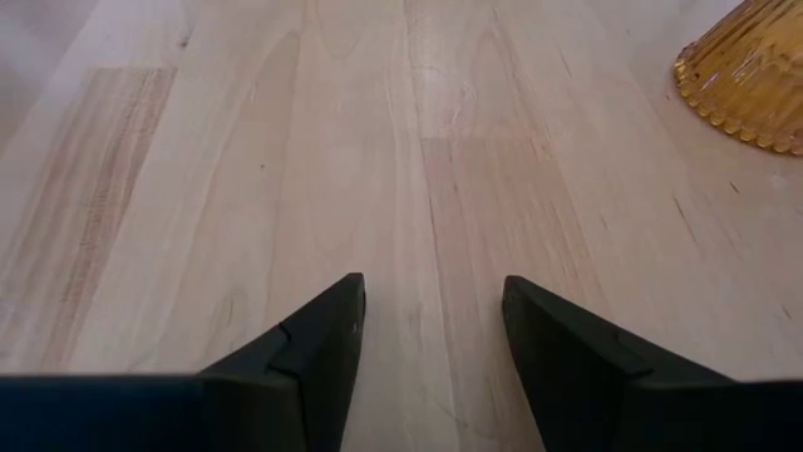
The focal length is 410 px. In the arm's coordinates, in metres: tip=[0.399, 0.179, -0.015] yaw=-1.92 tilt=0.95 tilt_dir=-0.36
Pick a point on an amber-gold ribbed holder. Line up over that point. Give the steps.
Amber-gold ribbed holder: pixel (737, 68)
Going straight down, the gripper lands at: (438, 303)
Offset right in the image ~ 0.115 m
Offset up in the image ~ 0.088 m
Image right, in the arm's axes = (cos(yaw), sin(yaw)) = (cos(-1.92), sin(-1.92)) = (-0.342, -0.940)
Image up, in the arm's axes = (-sin(yaw), cos(yaw)) = (0.940, -0.342)
Move = offset right * image right + offset up * image up = 0.115 * (-0.342, -0.940) + 0.088 * (0.940, -0.342) = (0.043, -0.138) m
New position = tip + move = (0.399, 0.179) + (0.043, -0.138) = (0.442, 0.041) m
Distance to move = sqrt(0.043**2 + (-0.138)**2) = 0.145 m
Lined up before the move (within 0.02 m)? 0.145 >= 0.02, so no
